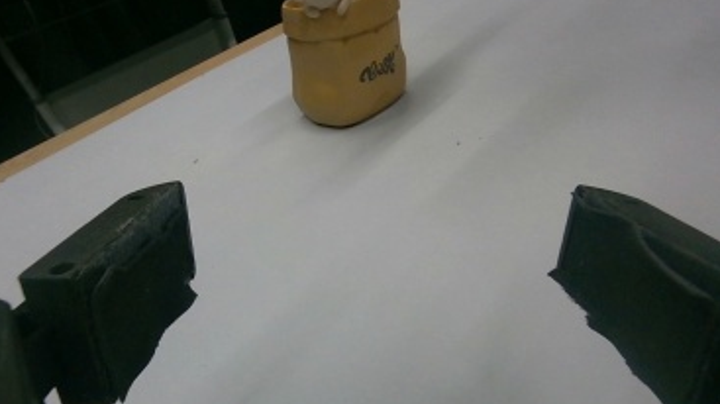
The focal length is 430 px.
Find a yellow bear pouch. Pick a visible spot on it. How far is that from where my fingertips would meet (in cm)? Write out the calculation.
Where the fingertips would meet: at (383, 245), depth ≈ 11.2 cm
Yellow bear pouch: at (344, 44), depth ≈ 26.0 cm
Ahead = object depth - fingertip depth = 26.0 - 11.2 = 14.8 cm
Right of the fingertips ≈ -1.0 cm
Down from the fingertips ≈ -11.5 cm
Straight-line distance = sqrt(ahead^2 + right^2 + down^2) = sqrt(14.8^2 + (-1.0)^2 + (-11.5)^2) = 18.8 cm
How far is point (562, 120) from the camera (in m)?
0.25
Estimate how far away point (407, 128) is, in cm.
28.0
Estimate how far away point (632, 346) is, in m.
0.08
